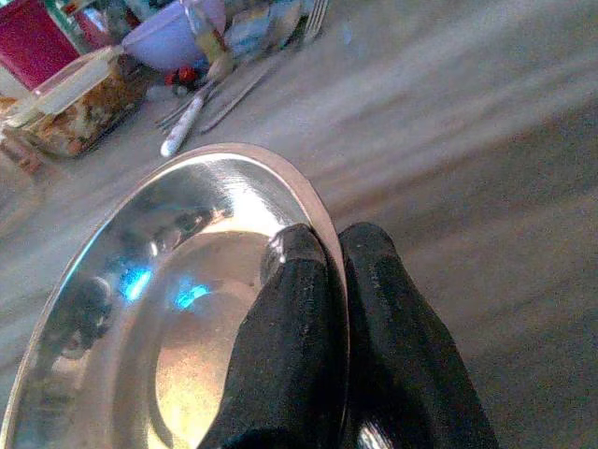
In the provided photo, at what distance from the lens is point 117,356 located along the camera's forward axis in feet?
0.526

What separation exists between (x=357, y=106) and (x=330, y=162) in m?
0.050

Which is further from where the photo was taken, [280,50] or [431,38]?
[280,50]

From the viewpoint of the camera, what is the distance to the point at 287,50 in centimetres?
34.2

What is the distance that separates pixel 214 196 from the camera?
15.7 cm

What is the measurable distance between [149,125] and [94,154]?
2.94 inches

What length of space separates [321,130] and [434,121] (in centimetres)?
6.6

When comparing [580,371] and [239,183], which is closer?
[580,371]

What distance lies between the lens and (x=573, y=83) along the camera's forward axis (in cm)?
15.5

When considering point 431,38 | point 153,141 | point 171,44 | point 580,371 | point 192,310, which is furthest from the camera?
point 171,44

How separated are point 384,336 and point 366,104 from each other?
0.599 feet

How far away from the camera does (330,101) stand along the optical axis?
24.2cm

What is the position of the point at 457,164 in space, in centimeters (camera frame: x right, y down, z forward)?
(6.6, -2.3, 15.5)

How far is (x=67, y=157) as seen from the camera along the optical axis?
1.432 ft

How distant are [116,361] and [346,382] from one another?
130mm

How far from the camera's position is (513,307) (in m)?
0.108

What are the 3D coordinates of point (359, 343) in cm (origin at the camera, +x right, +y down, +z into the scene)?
(1.0, 2.1, 6.5)

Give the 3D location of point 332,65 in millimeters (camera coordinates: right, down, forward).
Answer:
(25, -114, 278)

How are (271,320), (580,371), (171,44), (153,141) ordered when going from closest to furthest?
(271,320), (580,371), (153,141), (171,44)

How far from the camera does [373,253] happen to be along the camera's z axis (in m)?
0.078

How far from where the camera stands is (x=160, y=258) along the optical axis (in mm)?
175

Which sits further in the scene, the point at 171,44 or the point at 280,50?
the point at 171,44

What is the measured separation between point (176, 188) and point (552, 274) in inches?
5.47
